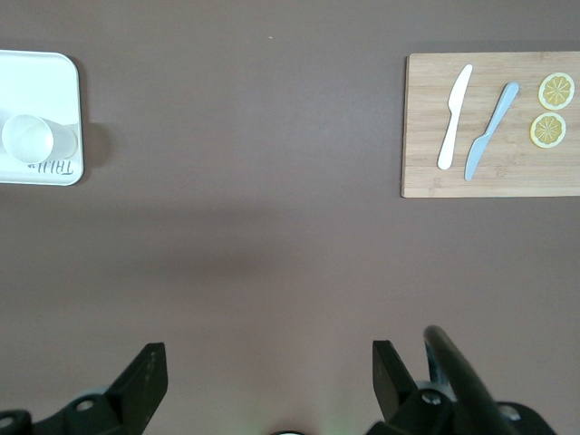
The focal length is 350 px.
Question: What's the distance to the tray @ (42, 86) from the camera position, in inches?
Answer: 23.1

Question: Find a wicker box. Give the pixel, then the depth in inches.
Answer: no wicker box in view

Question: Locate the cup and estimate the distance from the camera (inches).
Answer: (28, 139), 23.0 inches

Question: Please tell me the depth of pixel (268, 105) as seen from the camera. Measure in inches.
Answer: 23.5

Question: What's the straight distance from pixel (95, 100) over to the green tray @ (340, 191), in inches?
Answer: no green tray in view

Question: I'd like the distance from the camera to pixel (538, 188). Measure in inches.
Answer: 24.0

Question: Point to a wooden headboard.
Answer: no wooden headboard in view

